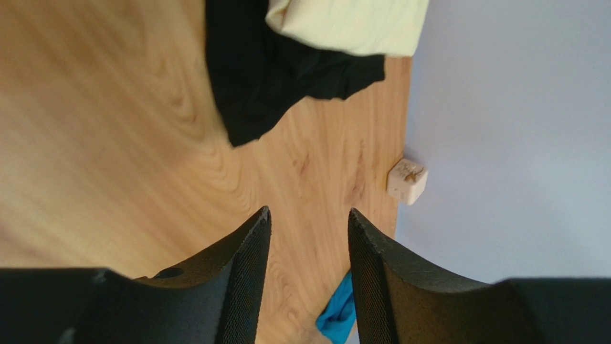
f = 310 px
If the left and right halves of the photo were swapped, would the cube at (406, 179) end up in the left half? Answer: yes
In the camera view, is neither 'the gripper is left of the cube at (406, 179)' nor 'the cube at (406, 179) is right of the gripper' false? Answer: yes
